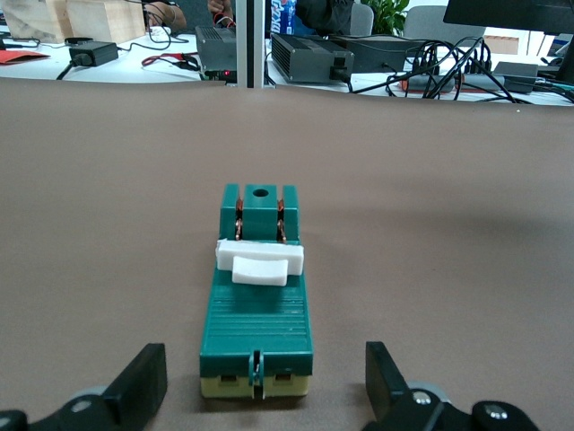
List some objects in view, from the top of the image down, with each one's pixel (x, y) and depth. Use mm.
1. wooden block: [106, 21], 835 mm
2. black power supply box: [100, 53], 664 mm
3. black cable bundle: [471, 55], 674 mm
4. black power supply box: [299, 59], 606 mm

